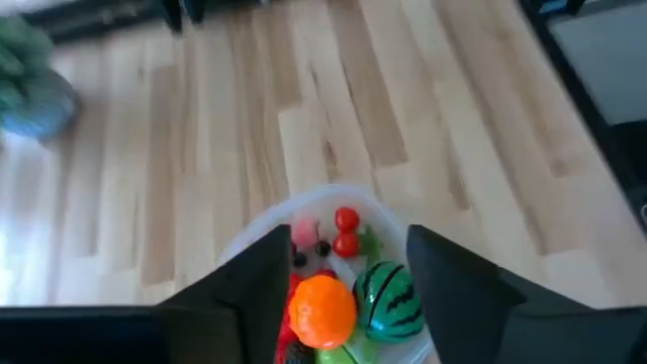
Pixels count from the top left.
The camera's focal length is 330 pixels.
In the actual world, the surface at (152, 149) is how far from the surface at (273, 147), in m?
0.156 m
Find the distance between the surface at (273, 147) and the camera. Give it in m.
0.380 m
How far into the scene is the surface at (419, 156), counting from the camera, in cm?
35.1 cm
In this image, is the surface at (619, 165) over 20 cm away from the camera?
yes
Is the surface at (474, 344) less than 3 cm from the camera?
no
